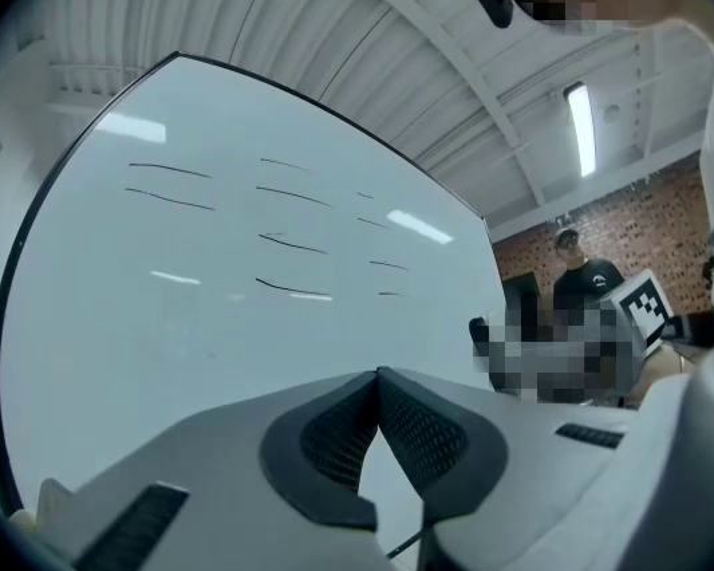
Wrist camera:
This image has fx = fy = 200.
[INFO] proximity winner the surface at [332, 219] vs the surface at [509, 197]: The surface at [332, 219]
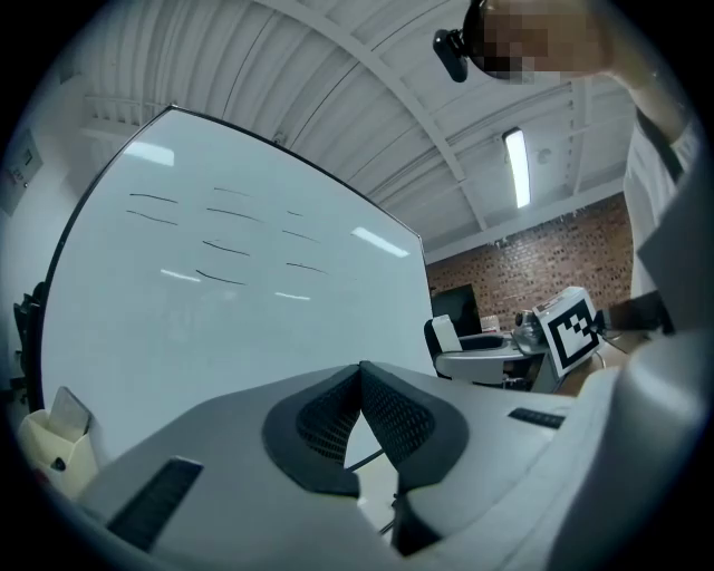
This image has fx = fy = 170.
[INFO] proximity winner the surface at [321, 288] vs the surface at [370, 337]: The surface at [321, 288]
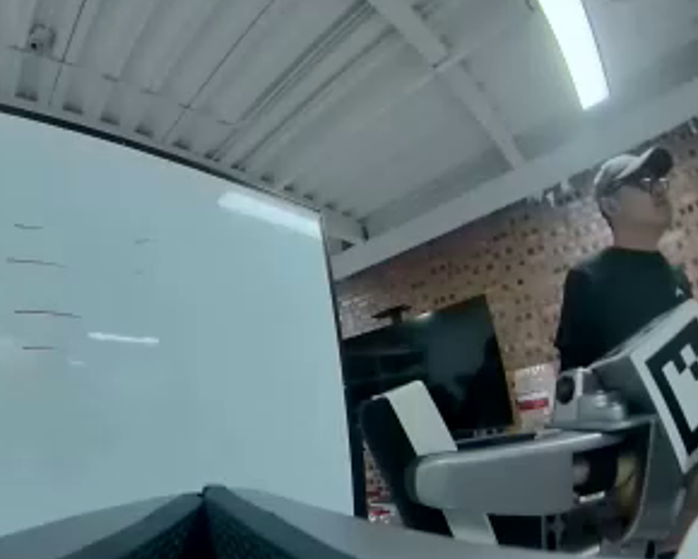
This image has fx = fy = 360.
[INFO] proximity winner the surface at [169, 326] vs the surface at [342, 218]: The surface at [169, 326]
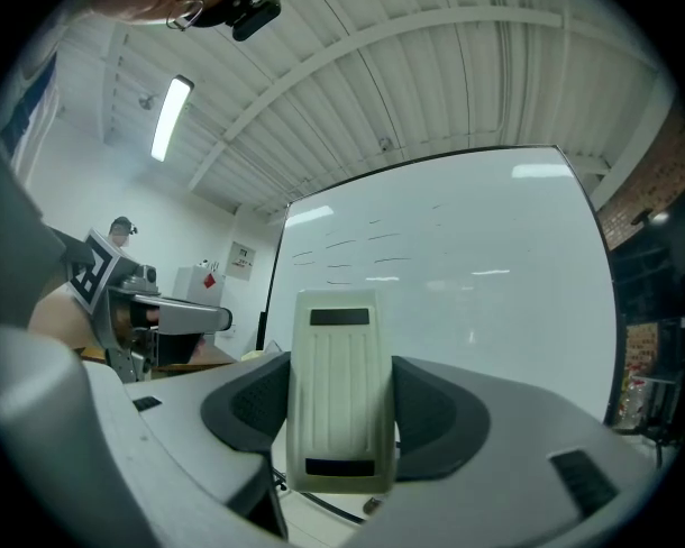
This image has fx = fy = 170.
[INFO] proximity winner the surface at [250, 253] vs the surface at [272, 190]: The surface at [272, 190]
